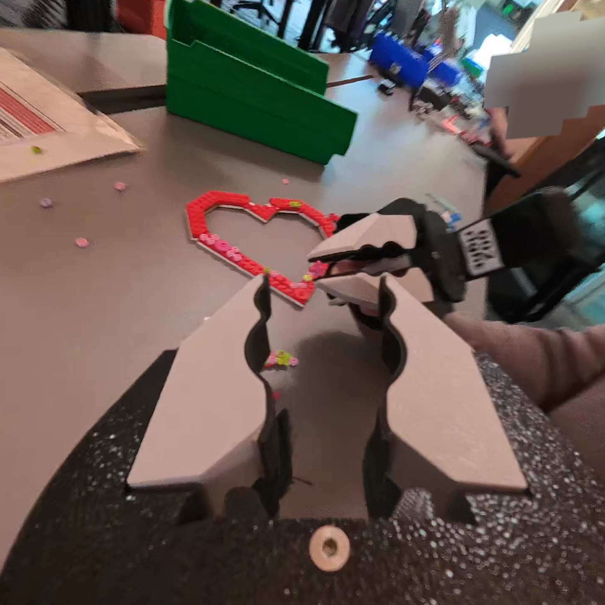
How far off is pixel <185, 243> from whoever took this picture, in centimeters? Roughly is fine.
About 36 centimeters.

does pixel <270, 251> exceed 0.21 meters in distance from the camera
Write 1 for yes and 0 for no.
1

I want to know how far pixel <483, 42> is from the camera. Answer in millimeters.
About 4590 millimeters.

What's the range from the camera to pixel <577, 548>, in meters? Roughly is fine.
About 0.05 meters.

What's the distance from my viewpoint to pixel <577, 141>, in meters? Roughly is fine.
About 1.29 meters.

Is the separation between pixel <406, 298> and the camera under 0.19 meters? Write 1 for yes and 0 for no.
1

